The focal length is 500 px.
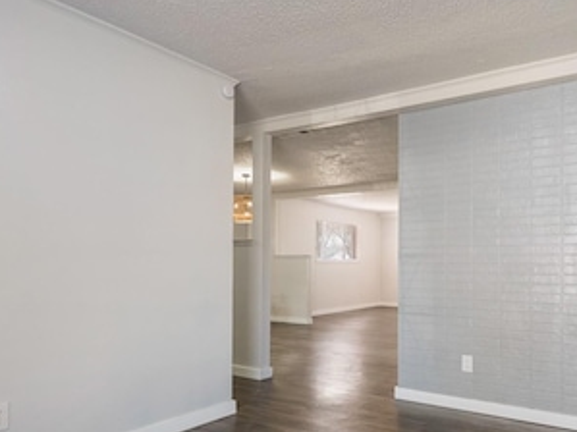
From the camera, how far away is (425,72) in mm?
3435

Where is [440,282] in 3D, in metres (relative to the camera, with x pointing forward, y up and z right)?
(3.68, -0.52, 1.18)

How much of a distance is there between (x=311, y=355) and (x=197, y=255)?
9.44 feet

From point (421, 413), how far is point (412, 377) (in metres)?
0.38

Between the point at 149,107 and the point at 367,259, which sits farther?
the point at 367,259

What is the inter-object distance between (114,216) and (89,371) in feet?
2.85

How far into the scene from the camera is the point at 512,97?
345cm

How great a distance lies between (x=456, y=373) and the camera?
3.53 m

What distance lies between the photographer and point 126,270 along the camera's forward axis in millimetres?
2999

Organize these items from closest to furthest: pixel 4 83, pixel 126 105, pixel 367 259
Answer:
pixel 4 83 < pixel 126 105 < pixel 367 259

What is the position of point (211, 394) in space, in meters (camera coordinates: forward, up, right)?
(3.41, -1.24, -0.52)

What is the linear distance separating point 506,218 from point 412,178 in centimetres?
82

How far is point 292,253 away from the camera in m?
9.86

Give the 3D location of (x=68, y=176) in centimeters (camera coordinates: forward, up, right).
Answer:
(278, 19, -114)

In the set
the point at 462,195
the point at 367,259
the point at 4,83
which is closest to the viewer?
the point at 4,83

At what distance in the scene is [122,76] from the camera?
10.1 feet

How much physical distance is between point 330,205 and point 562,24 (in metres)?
8.34

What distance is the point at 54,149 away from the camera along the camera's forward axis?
108 inches

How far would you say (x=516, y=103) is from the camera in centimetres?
342

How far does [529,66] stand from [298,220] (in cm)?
707

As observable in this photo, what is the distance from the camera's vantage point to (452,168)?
12.1ft

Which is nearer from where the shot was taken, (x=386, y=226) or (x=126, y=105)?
(x=126, y=105)
